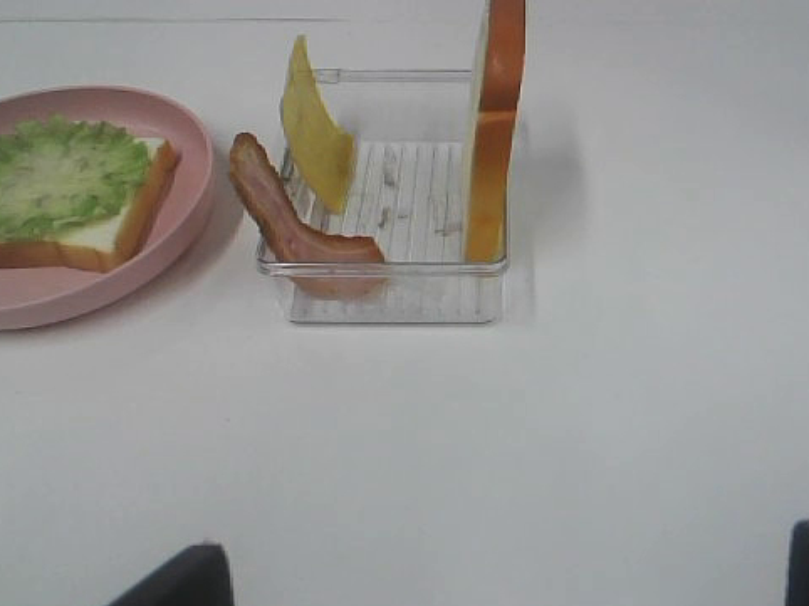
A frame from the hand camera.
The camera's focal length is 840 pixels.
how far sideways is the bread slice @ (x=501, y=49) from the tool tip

0.8 cm to the right

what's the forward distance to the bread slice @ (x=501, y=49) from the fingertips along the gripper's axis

approximately 33.5 cm

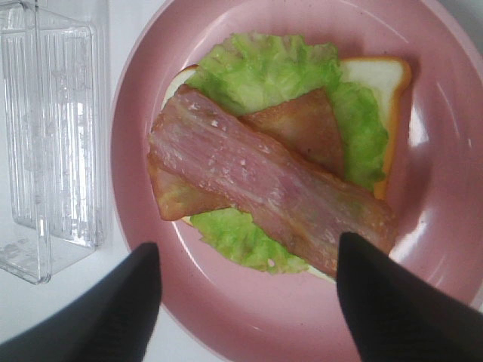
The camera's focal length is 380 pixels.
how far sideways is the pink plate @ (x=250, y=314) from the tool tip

0.7 cm to the right

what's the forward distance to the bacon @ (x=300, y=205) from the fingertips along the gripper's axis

approximately 5.1 cm

